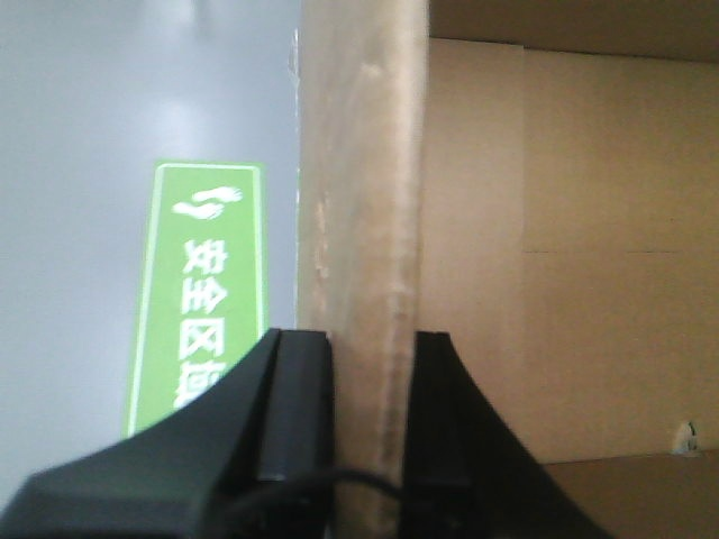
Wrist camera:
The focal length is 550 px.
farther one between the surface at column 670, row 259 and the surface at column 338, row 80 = surface at column 670, row 259
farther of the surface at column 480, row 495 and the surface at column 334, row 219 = surface at column 334, row 219
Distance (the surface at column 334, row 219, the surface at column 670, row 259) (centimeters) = 34
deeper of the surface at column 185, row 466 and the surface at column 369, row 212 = surface at column 369, row 212
